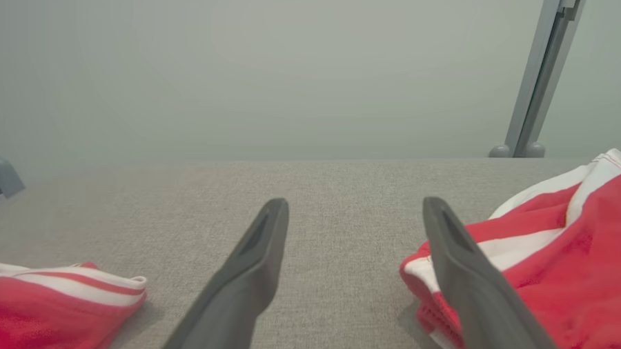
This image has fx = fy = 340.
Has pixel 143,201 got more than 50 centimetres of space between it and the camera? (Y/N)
N

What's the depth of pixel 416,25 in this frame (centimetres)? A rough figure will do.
Maybe 52 centimetres.

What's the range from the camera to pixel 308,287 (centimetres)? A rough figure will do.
Around 20 centimetres.

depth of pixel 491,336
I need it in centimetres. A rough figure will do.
About 6 centimetres from the camera.

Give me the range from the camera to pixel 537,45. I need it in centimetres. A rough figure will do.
Approximately 52 centimetres.

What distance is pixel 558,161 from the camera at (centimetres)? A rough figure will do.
Estimated at 33 centimetres.

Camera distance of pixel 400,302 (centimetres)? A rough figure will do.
18 centimetres, roughly.

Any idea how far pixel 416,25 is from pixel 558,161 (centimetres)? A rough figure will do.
I'd say 31 centimetres.

